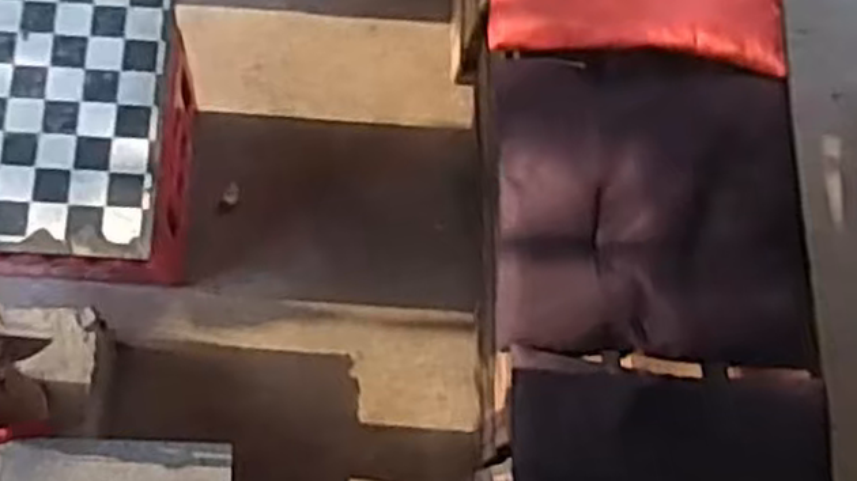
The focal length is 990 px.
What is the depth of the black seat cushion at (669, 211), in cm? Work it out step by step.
Edges: (489, 211), (802, 211)
Physical size ≈ 37.5 cm
Size in the image = 802 − 489 = 313 px
Distance from the camera = focal length × physical size ÷ size in the image = 990 × 37.5 ÷ 313 = 118.6 cm
